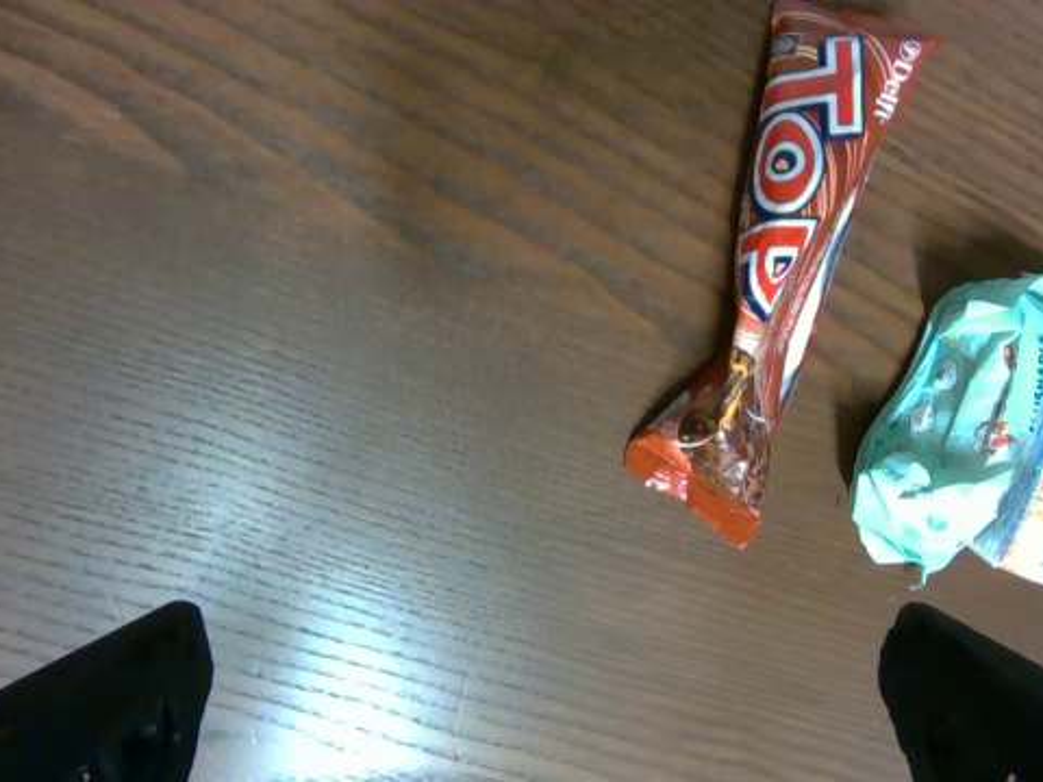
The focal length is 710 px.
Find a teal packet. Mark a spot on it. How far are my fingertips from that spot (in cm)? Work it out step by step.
Where the fingertips would meet: pixel (538, 642), depth ≈ 9.5 cm
Teal packet: pixel (946, 442), depth ≈ 24.2 cm
Ahead = object depth - fingertip depth = 24.2 - 9.5 = 14.7 cm
Right of the fingertips ≈ 13.9 cm
Down from the fingertips ≈ -1.7 cm
Distance = √(ahead² + right² + down²) = √(14.7² + 13.9² + (-1.7)²) = 20.3 cm
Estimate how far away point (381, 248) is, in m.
0.229
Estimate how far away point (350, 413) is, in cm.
23.9
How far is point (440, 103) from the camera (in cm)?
22.4
